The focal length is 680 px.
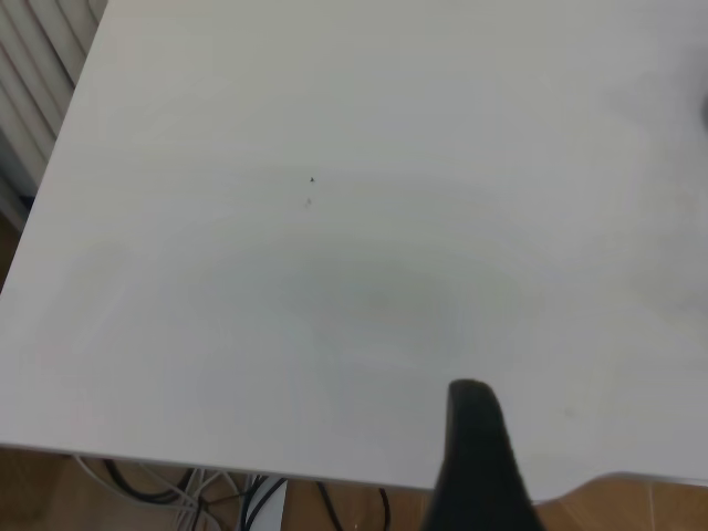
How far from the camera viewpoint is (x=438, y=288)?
1.669ft

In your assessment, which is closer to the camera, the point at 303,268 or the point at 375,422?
the point at 375,422

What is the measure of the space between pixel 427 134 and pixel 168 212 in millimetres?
225

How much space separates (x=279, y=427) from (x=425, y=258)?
16.8 cm

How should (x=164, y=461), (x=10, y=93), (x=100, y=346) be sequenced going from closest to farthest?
(x=164, y=461) < (x=100, y=346) < (x=10, y=93)

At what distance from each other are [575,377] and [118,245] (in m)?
0.35

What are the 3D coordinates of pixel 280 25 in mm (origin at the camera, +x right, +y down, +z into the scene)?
(-76, -233, 640)

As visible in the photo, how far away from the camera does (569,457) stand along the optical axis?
447mm

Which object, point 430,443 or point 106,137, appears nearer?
point 430,443

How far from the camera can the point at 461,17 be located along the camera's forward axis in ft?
2.11

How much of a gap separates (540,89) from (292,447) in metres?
0.38

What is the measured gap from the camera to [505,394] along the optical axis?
0.47 metres

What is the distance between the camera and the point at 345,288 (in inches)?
20.07

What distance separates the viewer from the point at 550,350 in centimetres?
48.4

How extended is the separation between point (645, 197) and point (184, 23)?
17.35 inches

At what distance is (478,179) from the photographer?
556 mm

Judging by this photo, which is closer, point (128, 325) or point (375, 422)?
point (375, 422)

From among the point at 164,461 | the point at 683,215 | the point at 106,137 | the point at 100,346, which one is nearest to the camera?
the point at 164,461

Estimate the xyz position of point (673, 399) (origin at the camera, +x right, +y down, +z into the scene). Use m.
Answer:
(0.212, 0.086, 0.465)

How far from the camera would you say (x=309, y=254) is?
0.52 metres

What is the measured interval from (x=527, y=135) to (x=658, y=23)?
0.618 feet

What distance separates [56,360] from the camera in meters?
0.49

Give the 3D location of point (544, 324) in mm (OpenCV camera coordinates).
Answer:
(133, 37, 493)
